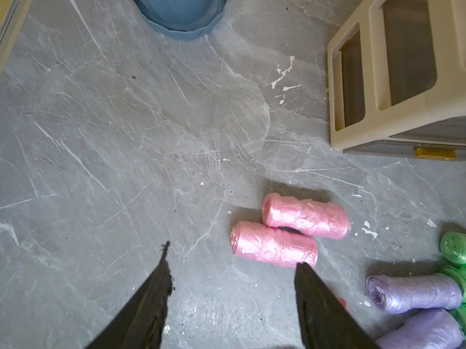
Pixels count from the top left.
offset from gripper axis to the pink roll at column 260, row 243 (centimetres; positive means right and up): +3, -10
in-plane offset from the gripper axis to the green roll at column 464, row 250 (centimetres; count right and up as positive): +30, -14
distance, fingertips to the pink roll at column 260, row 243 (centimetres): 15
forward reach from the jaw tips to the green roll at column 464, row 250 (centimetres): 13
